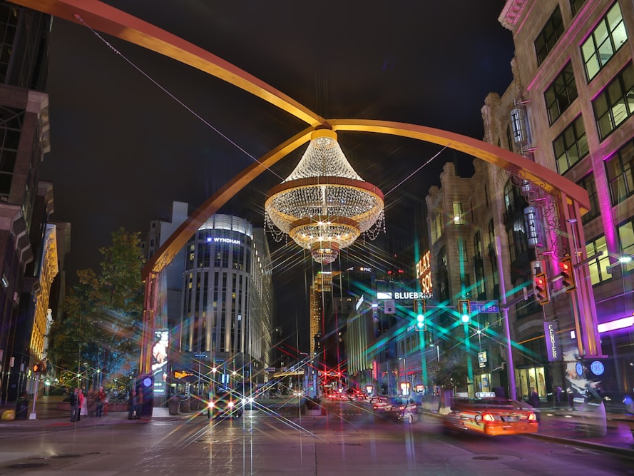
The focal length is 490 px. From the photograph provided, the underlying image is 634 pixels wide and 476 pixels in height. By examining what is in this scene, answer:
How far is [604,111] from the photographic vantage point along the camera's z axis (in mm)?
27569

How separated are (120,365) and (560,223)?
38092 mm

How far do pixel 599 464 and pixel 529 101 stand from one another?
3028cm

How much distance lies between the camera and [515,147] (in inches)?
1512

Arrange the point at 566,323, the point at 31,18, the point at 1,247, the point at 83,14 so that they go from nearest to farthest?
the point at 83,14 < the point at 566,323 < the point at 1,247 < the point at 31,18

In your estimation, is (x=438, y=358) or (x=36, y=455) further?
(x=438, y=358)

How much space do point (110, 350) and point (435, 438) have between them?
30.5 metres

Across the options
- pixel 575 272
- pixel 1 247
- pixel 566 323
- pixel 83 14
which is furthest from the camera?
pixel 1 247

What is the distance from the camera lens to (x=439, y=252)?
6758 centimetres

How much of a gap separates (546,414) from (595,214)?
12185 millimetres

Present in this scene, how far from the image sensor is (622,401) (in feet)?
87.3

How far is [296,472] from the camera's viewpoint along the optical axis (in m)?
10.5

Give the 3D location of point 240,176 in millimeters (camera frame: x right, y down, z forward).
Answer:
(-3770, -3036, 24040)

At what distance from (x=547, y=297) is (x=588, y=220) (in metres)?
14.1

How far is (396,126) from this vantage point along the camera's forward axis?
19.8m

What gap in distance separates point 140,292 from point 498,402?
32584mm

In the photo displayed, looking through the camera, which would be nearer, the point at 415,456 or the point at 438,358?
the point at 415,456

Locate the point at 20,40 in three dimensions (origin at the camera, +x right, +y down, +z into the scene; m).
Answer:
(-27.24, -18.15, 44.69)

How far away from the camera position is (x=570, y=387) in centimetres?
3233

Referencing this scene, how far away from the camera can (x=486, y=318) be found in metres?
51.5

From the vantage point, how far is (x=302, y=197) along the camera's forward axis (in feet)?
63.9

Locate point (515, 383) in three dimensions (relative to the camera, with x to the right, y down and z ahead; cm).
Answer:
(1766, 1295, 4321)

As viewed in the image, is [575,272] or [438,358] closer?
[575,272]
